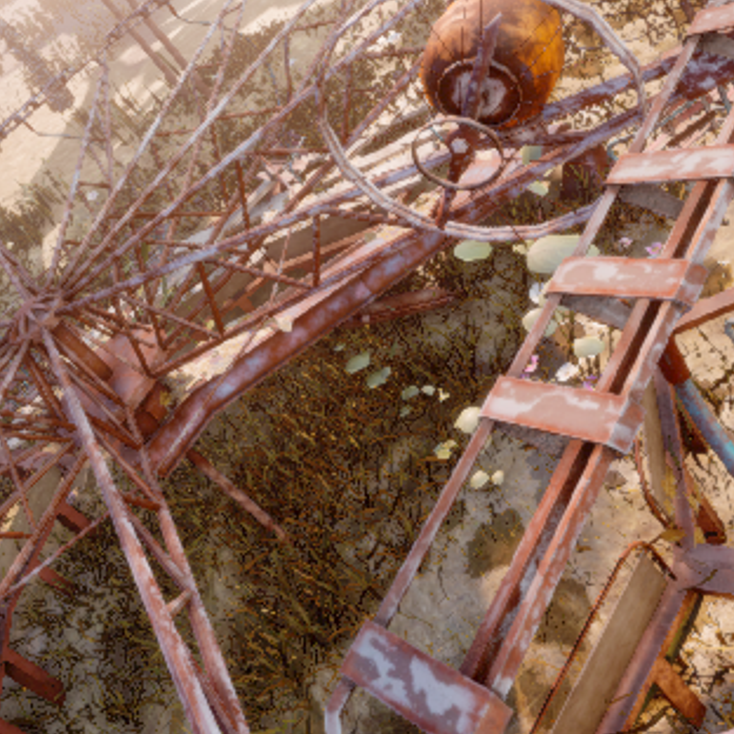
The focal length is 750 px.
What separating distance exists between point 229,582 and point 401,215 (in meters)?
5.55

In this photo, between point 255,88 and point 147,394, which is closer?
point 147,394

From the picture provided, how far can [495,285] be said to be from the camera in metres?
8.15

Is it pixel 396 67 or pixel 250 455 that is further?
pixel 396 67

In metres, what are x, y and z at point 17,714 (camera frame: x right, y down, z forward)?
(-3.92, 3.82, 8.50)

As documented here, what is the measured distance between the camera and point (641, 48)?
30.6ft

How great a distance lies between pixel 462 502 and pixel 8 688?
5.98 meters

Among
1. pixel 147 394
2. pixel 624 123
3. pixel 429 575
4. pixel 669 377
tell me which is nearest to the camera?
pixel 669 377

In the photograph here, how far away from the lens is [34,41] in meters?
31.3

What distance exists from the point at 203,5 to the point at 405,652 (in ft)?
87.6

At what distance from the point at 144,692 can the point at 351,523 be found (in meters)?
2.93

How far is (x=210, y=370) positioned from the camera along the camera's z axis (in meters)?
6.17

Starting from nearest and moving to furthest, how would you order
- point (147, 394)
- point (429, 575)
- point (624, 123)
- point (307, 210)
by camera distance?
point (624, 123), point (307, 210), point (147, 394), point (429, 575)

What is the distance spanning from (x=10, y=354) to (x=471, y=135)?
4.11 m

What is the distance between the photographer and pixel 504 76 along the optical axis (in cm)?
242

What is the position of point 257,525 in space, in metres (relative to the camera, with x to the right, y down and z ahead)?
(-1.11, 1.49, 7.54)

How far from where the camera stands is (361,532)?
6894 millimetres

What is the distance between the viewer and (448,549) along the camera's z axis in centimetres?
650

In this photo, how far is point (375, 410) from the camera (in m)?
7.93

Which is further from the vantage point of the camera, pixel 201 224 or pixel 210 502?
pixel 201 224

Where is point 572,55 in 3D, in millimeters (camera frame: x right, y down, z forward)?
(2672, -4162, 10087)

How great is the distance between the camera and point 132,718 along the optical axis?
25.1 feet

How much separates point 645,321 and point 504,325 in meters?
5.97
